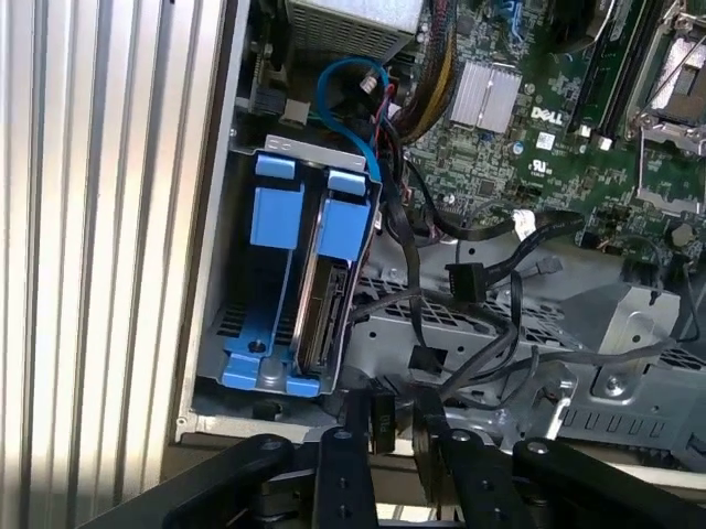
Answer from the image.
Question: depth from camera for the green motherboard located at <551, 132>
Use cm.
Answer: 33.3 cm.

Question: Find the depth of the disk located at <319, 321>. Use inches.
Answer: 8.6 in.

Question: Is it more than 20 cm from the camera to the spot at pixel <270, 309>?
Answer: Yes.

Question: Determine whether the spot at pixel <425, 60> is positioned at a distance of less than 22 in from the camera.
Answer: Yes.

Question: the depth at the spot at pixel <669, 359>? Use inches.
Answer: 13.2 in.

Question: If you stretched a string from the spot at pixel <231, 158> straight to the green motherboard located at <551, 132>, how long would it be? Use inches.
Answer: 10.2 in.

